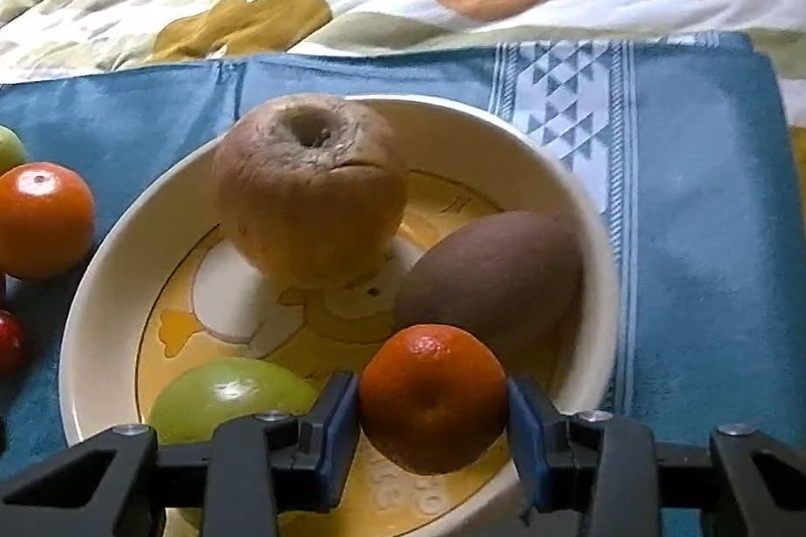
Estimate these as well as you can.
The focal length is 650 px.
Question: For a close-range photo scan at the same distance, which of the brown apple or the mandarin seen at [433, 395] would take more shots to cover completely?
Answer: the brown apple

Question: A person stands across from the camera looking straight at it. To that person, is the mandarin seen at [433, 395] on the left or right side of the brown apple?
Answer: left

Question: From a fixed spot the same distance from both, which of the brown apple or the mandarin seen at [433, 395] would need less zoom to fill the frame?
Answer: the brown apple

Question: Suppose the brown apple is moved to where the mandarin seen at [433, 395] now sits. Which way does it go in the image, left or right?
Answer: right

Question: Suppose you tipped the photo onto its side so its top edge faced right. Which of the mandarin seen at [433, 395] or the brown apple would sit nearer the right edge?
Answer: the brown apple

